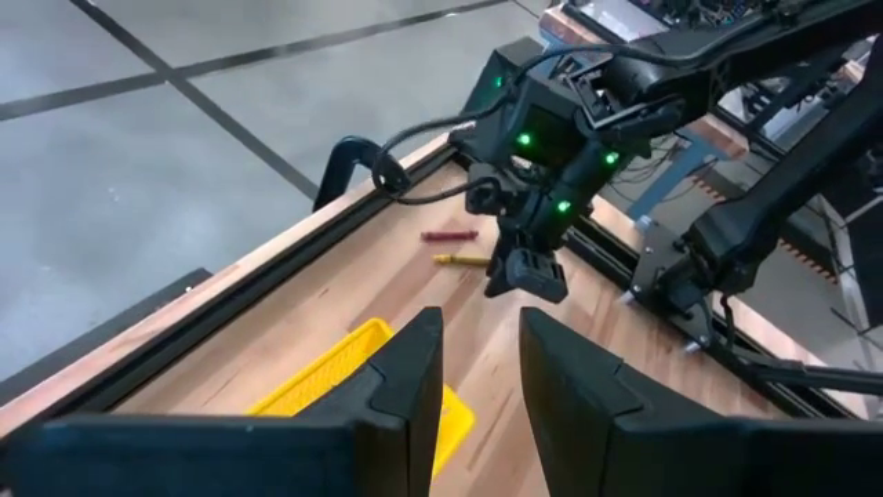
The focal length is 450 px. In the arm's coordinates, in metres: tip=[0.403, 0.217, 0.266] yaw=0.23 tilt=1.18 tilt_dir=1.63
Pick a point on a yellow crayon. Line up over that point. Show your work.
Yellow crayon: pixel (446, 260)
Where the gripper would land: below the image
Error right in the image ≈ 0.095 m
Error up in the image ≈ 0.296 m
Image right, in the arm's axes = (cos(yaw), sin(yaw)) = (cos(0.23), sin(0.23)) = (0.974, 0.228)
Image up, in the arm's axes = (-sin(yaw), cos(yaw)) = (-0.228, 0.974)
Move = error right × image right + error up × image up = 0.095 × (0.974, 0.228) + 0.296 × (-0.228, 0.974) = (0.025, 0.310) m
Goal = tip + move = (0.403, 0.217) + (0.025, 0.310) = (0.428, 0.527) m
Length of the move = √(0.025² + 0.310²) = 0.311 m
Already lined up (within 0.02 m)? 0.311 ≥ 0.02, so no
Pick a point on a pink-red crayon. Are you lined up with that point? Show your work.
Pink-red crayon: pixel (431, 235)
Where the gripper would land: below the image
Error right in the image ≈ 0.075 m
Error up in the image ≈ 0.328 m
Image right, in the arm's axes = (cos(yaw), sin(yaw)) = (cos(0.23), sin(0.23)) = (0.974, 0.228)
Image up, in the arm's axes = (-sin(yaw), cos(yaw)) = (-0.228, 0.974)
Move = error right × image right + error up × image up = 0.075 × (0.974, 0.228) + 0.328 × (-0.228, 0.974) = (-0.002, 0.337) m
Goal = tip + move = (0.403, 0.217) + (-0.002, 0.337) = (0.401, 0.554) m
Length of the move = √((-0.002)² + 0.337²) = 0.337 m
Lined up (within 0.02 m)? 0.337 ≥ 0.02, so no
